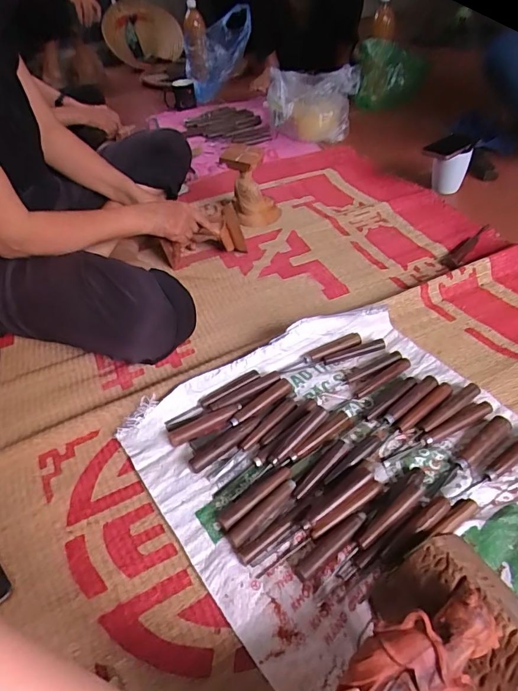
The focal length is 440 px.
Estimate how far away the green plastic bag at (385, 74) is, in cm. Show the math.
Endpoints: (357, 63), (426, 63)
Real size ≈ 25.4 cm
Size in pixels = 426 − 357 = 69 px
Distance from the camera = focal length × real size / size in pixels = 440 × 25.4 / 69 = 162.0 cm
